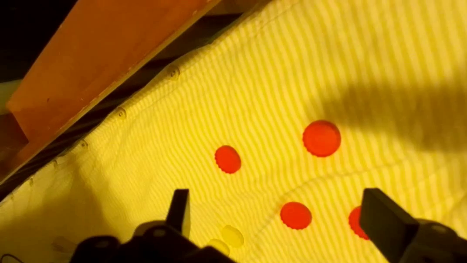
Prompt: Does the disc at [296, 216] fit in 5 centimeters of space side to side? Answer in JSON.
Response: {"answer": true}

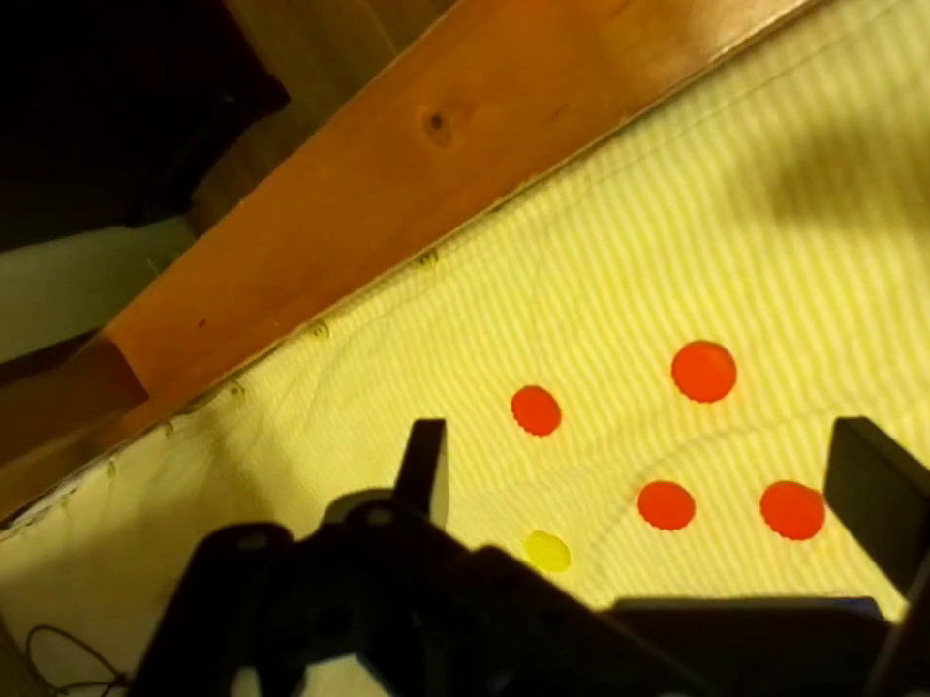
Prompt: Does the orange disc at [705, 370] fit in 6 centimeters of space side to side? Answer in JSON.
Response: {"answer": true}

